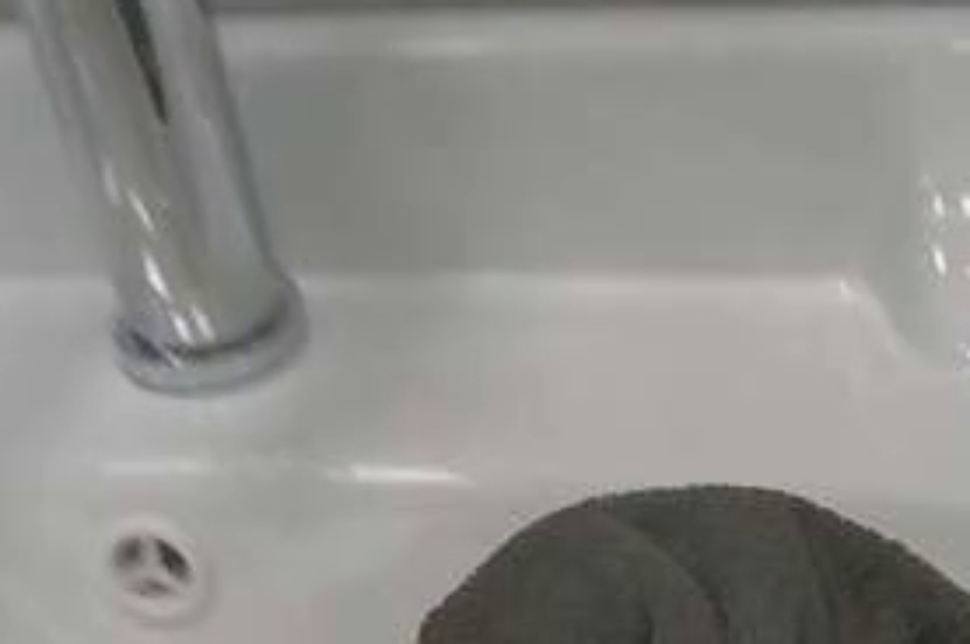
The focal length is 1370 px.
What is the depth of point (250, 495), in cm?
32.5
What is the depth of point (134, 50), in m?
0.30
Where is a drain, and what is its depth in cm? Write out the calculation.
Location: (162, 586)
Opposite edges: (157, 523), (157, 624)
Span in the image = 624 - 523 = 101 px
True span ≈ 2.5 cm
Depth = focal length × true span / span in the image = 1370 × 2.5 / 101 = 33.9 cm
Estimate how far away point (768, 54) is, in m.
0.36
